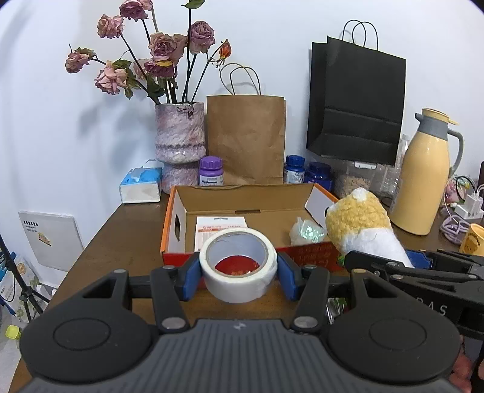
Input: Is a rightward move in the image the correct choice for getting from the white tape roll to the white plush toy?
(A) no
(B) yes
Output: B
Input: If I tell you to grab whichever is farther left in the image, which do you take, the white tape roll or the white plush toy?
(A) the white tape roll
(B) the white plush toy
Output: A
